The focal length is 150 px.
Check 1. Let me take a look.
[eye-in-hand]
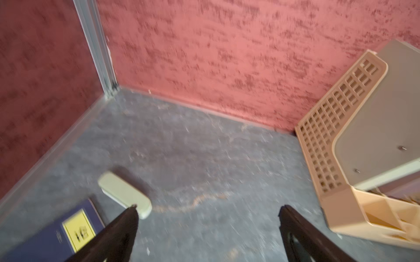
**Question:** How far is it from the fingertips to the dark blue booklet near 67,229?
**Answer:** That's about 28.8 cm.

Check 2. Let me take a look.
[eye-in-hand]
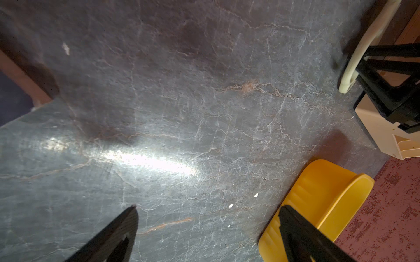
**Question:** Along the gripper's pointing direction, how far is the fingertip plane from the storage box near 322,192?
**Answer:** 10.2 cm forward.

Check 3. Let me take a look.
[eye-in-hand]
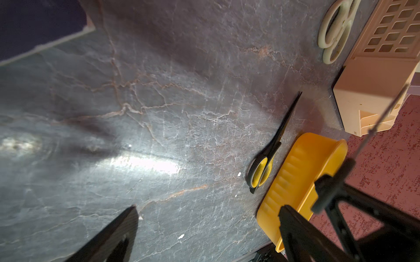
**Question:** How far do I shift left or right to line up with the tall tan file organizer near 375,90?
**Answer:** It's 30.1 cm right.

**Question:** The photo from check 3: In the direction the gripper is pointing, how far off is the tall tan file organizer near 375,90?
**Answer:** 20.4 cm more.

